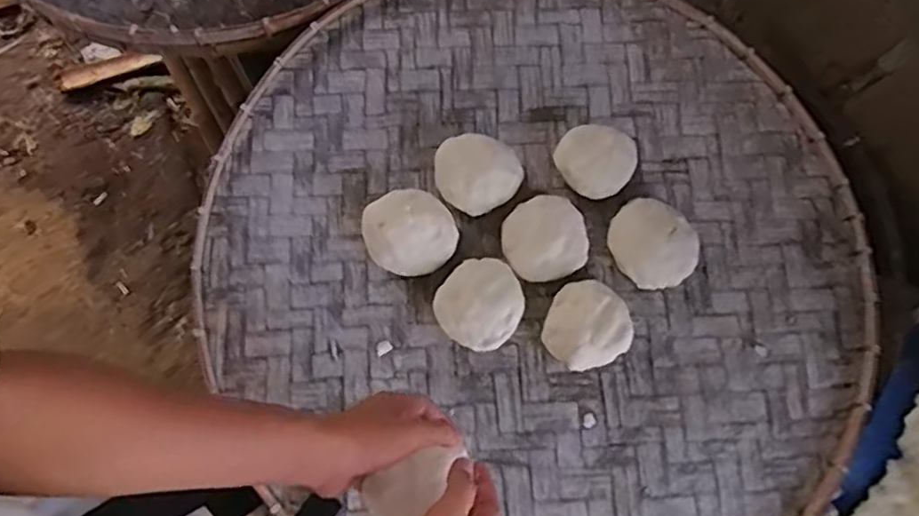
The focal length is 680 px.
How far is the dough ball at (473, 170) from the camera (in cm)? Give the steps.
Opposite edges: (433, 175), (524, 175)
Physical size ≈ 10.3 cm
Apparent size = 524 - 433 = 91 px
Depth = focal length * physical size / apparent size = 680 * 10.3 / 91 = 77.0 cm
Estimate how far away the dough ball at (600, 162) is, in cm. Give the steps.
Opposite edges: (553, 162), (638, 162)
Physical size ≈ 9.7 cm
Apparent size = 638 - 553 = 85 px
Depth = focal length * physical size / apparent size = 680 * 9.7 / 85 = 77.6 cm
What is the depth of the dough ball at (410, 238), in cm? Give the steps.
Opposite edges: (360, 231), (459, 231)
Physical size ≈ 10.7 cm
Apparent size = 459 - 360 = 99 px
Depth = focal length * physical size / apparent size = 680 * 10.7 / 99 = 73.5 cm
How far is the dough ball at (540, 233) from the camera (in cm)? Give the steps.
Opposite edges: (500, 239), (589, 239)
Physical size ≈ 9.7 cm
Apparent size = 589 - 500 = 89 px
Depth = focal length * physical size / apparent size = 680 * 9.7 / 89 = 74.1 cm
